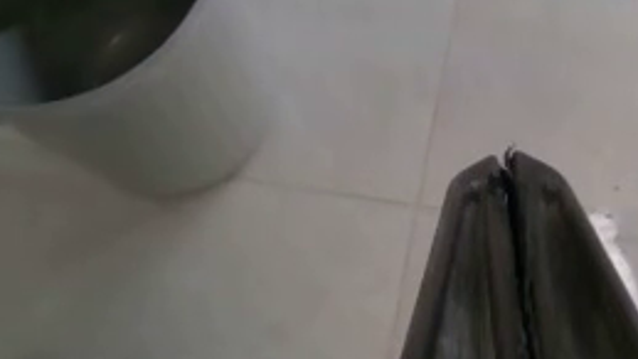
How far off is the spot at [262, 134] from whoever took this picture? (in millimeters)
It's about 712 mm away.
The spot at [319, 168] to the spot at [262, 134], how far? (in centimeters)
Straight line: 5.7 cm.
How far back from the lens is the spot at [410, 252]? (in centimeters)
The depth is 67.4 cm.
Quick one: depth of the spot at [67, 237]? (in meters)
It's roughly 0.714 m from the lens.
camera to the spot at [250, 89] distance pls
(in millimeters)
Around 640 mm.
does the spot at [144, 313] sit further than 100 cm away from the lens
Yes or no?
no
